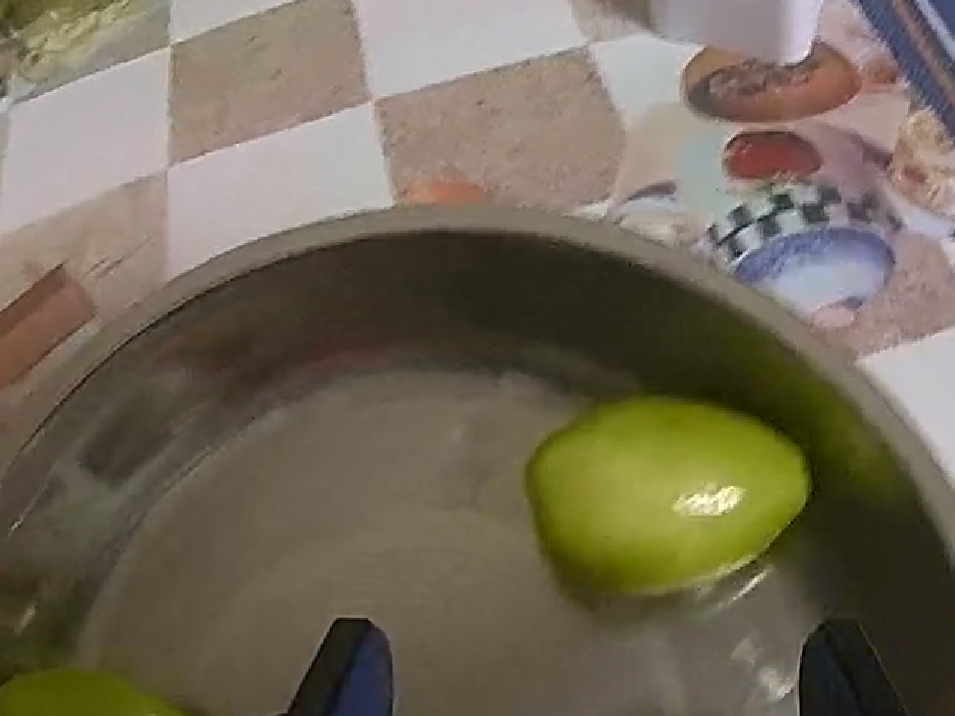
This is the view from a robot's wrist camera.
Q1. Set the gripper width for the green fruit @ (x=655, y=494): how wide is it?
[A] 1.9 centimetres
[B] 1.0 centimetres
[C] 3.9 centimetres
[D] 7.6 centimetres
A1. C

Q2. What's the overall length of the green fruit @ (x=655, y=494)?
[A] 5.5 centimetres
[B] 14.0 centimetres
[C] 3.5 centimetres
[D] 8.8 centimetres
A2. A

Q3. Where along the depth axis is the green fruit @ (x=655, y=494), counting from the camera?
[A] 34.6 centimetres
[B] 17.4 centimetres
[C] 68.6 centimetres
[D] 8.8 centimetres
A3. B

